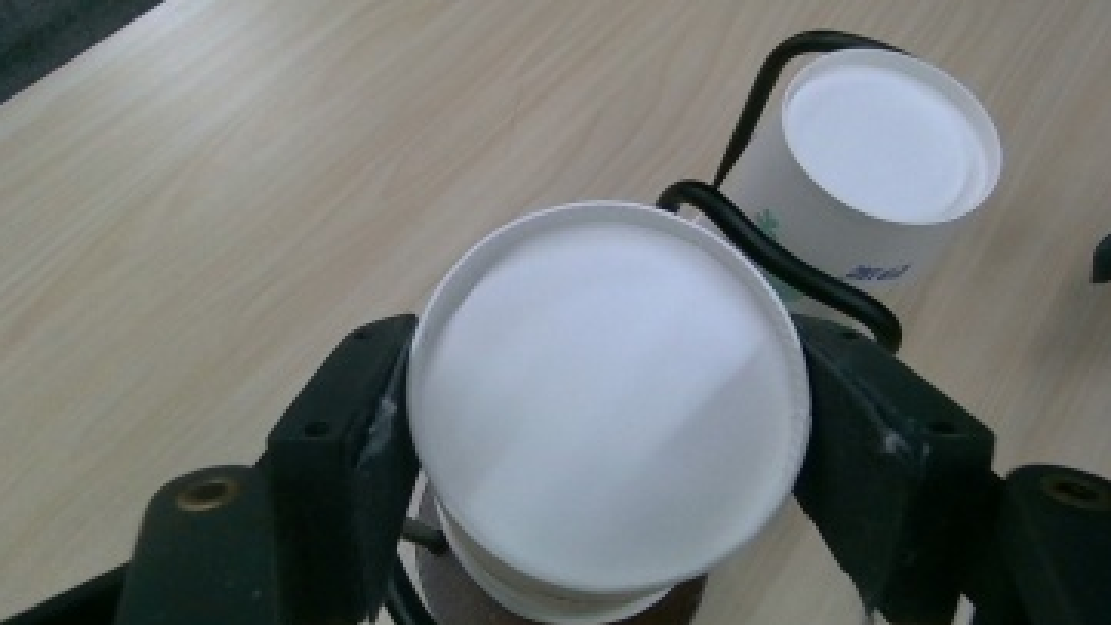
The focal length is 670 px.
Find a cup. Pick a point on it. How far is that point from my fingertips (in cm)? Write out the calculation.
Where the fingertips would meet: pixel (593, 364), depth: about 11.4 cm
Cup: pixel (869, 164), depth: about 16.0 cm
Forward = object depth - fingertip depth = 16.0 - 11.4 = 4.6 cm
Right of the fingertips: about 7.0 cm
Down from the fingertips: about -4.5 cm
Straight-line distance = sqrt(forward^2 + right^2 + down^2) = sqrt(4.6^2 + 7.0^2 + (-4.5)^2) = 9.5 cm
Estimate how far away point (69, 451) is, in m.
0.260
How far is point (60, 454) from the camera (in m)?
0.259
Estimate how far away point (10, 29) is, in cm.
119.8
